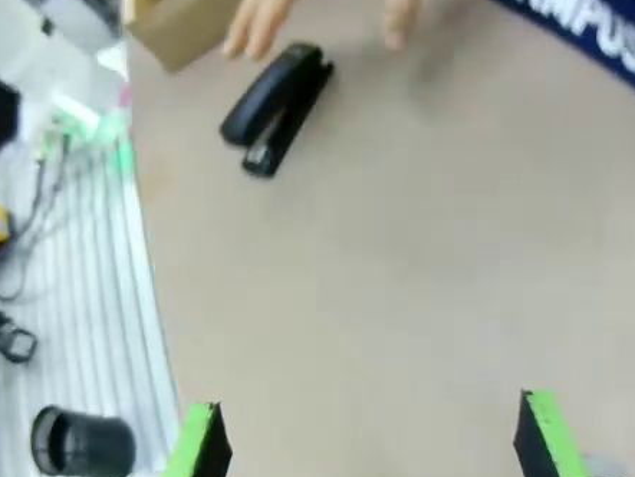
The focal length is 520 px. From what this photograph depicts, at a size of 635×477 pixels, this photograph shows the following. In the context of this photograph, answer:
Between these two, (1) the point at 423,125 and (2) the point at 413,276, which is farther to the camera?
(1) the point at 423,125

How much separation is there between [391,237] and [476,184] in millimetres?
69

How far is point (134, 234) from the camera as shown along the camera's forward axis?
670 mm

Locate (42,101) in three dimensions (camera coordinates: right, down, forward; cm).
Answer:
(-43.0, -22.0, 72.7)

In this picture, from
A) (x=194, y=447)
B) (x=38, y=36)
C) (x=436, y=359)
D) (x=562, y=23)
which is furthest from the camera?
(x=38, y=36)

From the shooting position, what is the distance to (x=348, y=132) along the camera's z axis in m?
0.410

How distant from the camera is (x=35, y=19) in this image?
655mm

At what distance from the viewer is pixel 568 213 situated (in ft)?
1.024

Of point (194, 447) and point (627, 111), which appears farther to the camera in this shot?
point (627, 111)

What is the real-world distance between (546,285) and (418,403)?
10.8 centimetres

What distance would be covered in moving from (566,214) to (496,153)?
6.8 cm

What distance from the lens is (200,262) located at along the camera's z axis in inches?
16.64

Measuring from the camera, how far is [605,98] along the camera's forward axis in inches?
13.00

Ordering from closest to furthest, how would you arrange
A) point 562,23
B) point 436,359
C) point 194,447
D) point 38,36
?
point 194,447, point 436,359, point 562,23, point 38,36

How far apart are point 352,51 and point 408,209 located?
171 millimetres

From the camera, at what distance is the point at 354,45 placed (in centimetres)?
44.6

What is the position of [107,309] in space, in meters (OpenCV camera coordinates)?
(-0.274, 0.089, 0.640)

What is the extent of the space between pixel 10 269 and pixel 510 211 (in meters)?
0.777

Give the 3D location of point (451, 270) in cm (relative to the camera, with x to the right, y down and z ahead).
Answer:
(8.7, 2.0, 33.1)

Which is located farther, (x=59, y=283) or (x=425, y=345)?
(x=59, y=283)

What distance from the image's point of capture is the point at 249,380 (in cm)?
36.2

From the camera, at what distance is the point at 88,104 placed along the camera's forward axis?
767 millimetres

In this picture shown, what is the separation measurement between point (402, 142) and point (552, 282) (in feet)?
0.501
